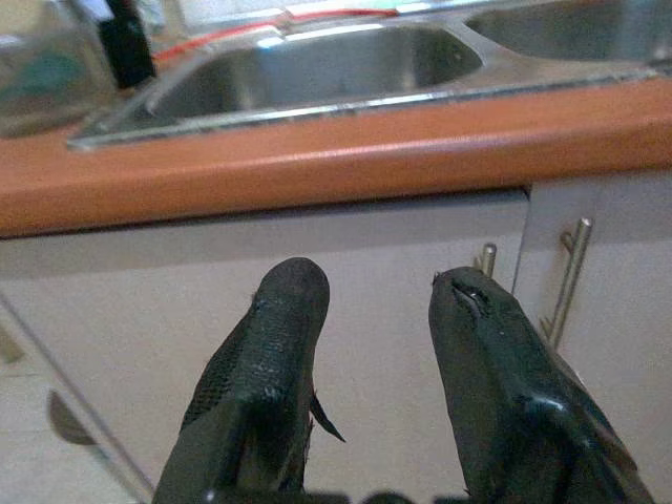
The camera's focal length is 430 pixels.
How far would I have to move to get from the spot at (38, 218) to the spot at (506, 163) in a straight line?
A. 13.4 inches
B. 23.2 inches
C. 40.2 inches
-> A.
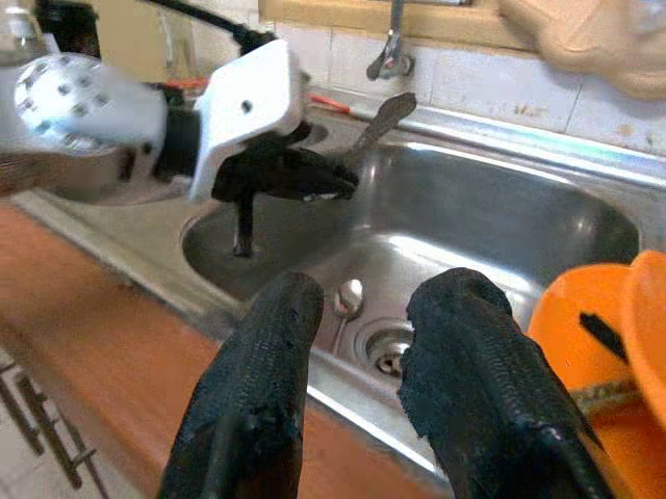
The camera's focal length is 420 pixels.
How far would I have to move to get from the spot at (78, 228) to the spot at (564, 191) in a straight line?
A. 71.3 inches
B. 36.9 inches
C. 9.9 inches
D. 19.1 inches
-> D.
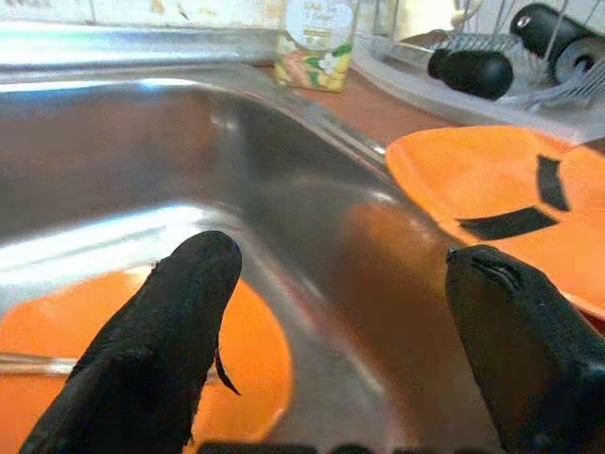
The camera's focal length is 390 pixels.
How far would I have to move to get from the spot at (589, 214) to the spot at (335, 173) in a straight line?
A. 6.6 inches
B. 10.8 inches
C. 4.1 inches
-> A.
